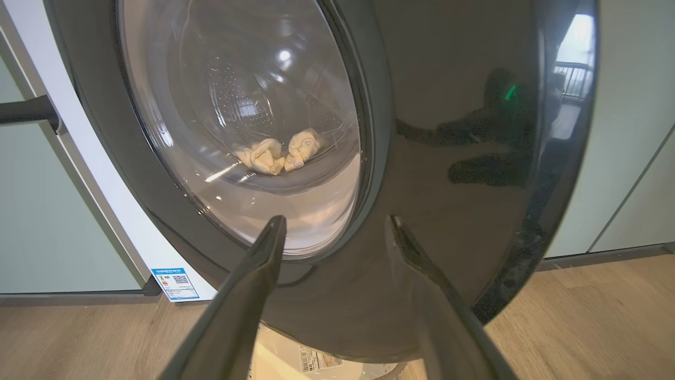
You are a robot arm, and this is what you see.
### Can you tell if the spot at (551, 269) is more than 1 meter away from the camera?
No

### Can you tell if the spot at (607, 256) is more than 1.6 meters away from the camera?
No

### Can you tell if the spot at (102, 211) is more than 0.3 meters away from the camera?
Yes

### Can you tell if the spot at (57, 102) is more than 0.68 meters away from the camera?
No

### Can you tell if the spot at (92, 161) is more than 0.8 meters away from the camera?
No

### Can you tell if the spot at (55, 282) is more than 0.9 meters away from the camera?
No

